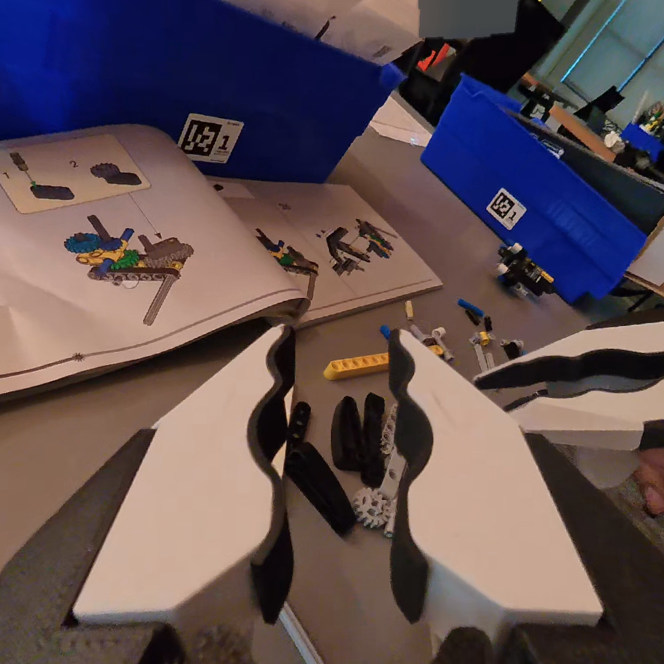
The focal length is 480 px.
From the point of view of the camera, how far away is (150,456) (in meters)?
0.087

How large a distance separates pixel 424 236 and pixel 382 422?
0.271 meters

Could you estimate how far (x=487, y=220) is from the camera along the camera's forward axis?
0.604 meters

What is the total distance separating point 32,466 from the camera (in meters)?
0.155

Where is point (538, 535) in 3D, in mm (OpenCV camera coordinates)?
(32, 31, 70)

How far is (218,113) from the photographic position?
0.298 metres

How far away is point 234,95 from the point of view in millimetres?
293

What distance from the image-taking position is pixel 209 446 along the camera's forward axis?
0.293ft

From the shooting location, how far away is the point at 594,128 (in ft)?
6.309

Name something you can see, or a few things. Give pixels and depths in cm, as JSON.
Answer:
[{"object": "blue bin", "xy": [123, 56], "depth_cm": 23.8}, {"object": "small partly built assembly", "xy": [522, 271], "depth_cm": 48.8}, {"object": "open instruction booklet", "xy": [23, 268], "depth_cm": 20.0}]

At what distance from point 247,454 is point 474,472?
0.041 m

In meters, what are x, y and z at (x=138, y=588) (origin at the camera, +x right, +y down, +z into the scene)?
(-0.026, 0.035, 0.063)

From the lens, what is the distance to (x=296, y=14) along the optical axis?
0.278 meters
